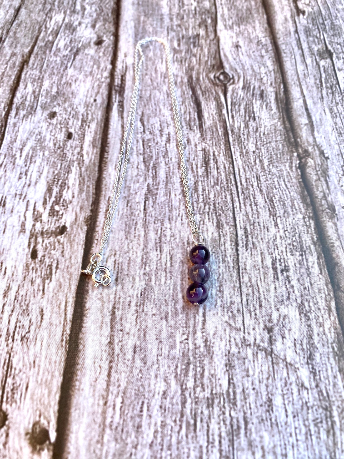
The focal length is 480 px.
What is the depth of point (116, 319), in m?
0.190
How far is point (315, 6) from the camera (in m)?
0.269
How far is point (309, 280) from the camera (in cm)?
19.4
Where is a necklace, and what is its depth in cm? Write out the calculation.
Location: (198, 249)
Edge pixels: (142, 40), (189, 301)
Apparent span = √((189 - 142)² + (301 - 40)²) = 265 px
Physical span ≈ 11.5 cm
Distance from the camera = focal length × physical span / apparent span = 480 × 11.5 / 265 = 20.8 cm
